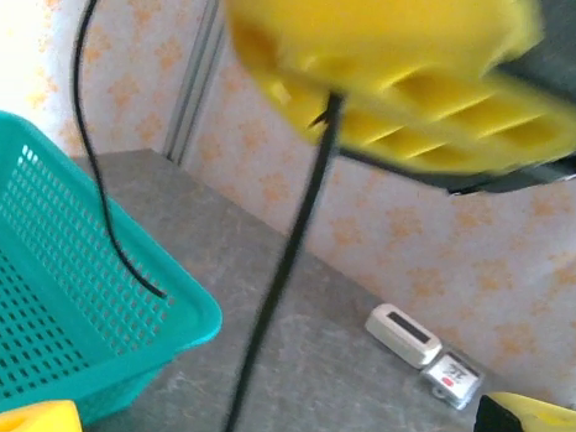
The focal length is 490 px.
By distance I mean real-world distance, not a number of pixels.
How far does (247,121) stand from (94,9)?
288 millimetres

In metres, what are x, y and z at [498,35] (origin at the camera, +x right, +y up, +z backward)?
(0.025, 0.022, -0.060)

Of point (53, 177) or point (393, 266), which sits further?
point (393, 266)

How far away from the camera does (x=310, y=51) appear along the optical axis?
0.215 ft

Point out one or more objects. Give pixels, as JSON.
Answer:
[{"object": "black cable", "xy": [276, 291]}]

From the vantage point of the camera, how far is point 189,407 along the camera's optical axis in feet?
1.291

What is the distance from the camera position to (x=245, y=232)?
0.704m

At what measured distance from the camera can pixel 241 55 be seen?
72 millimetres

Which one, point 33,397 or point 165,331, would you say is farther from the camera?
point 165,331

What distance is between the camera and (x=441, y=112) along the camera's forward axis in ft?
0.248

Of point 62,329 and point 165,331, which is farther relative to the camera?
point 62,329

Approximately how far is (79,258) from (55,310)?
0.051m

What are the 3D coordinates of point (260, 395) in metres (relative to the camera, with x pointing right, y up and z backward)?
(-0.026, -0.165, -0.438)

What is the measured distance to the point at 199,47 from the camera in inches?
31.10

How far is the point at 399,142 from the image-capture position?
94mm

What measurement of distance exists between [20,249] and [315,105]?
1.531ft

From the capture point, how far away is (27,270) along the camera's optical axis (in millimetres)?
448
